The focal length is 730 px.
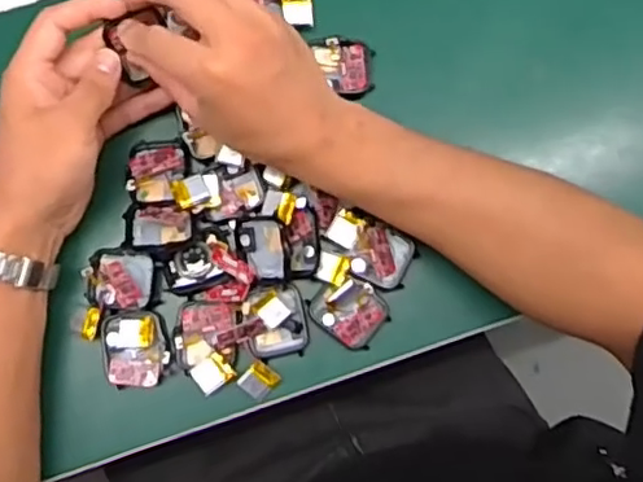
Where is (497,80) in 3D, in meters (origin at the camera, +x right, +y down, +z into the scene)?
(0.118, -0.107, 0.492)

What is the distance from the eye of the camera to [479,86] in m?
0.493

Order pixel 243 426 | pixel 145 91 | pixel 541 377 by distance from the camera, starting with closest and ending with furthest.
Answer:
pixel 145 91 < pixel 243 426 < pixel 541 377

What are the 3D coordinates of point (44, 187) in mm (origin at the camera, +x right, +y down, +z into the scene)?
(-149, -29, 394)

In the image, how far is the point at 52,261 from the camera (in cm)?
42.6

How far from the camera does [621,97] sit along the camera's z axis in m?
0.485

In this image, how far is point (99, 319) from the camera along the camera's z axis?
450 mm

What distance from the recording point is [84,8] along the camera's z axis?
414 millimetres

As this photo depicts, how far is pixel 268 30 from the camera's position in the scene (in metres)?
0.391

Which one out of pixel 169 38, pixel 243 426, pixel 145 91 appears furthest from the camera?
pixel 243 426

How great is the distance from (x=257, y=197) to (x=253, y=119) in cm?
7.6

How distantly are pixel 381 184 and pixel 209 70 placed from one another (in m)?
0.114

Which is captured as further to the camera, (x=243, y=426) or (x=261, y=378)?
(x=243, y=426)

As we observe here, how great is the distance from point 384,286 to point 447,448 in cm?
24.1

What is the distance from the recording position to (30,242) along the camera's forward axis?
40.7cm

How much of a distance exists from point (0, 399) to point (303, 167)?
8.33 inches

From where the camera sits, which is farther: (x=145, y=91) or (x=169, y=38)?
(x=145, y=91)

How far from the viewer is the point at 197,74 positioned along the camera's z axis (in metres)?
0.378

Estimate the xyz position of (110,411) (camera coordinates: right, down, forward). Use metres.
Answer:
(-0.134, 0.109, 0.466)

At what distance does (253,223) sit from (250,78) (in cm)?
10.5

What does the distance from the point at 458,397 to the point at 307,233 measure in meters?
0.274

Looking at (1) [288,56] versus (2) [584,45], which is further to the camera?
(2) [584,45]

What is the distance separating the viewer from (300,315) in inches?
18.00
